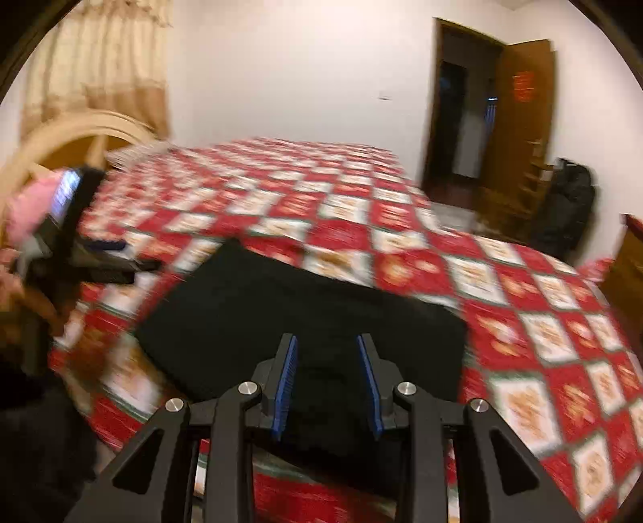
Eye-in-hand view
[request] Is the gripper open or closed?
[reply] The gripper is open, with a gap between its two fingers.
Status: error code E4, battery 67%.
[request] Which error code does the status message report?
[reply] E4
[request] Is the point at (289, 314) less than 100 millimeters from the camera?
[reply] no
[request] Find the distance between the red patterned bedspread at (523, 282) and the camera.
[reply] 292 millimeters
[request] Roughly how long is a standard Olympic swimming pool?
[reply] An Olympic swimming pool is 50 metres long.
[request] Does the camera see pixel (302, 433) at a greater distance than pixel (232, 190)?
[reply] no
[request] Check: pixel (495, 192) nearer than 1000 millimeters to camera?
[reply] no
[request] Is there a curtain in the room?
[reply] Yes, a light-coloured curtain hangs at the upper left.
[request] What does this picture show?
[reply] A black gripper is in front of a bed with a checked cover and a dark folded cloth on it, in a white-walled bedroom.
